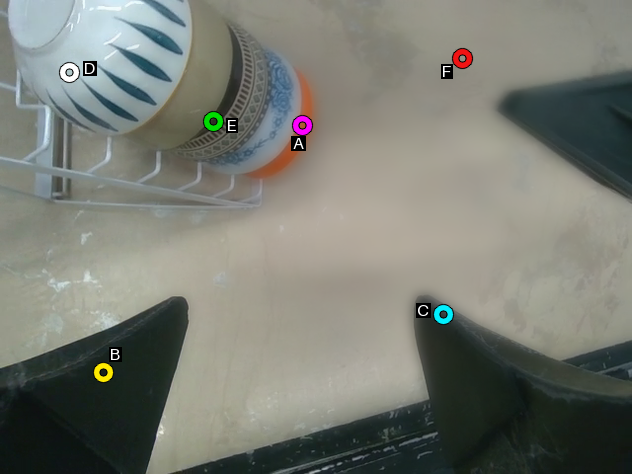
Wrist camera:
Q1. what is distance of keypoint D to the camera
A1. 198 millimeters

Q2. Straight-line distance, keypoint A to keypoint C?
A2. 252 millimeters

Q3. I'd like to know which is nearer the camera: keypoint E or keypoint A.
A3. keypoint E

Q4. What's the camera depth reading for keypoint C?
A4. 117 millimeters

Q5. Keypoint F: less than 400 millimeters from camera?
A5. nope

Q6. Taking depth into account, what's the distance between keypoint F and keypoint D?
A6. 475 millimeters

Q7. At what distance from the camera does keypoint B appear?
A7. 92 millimeters

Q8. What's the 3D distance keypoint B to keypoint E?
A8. 206 millimeters

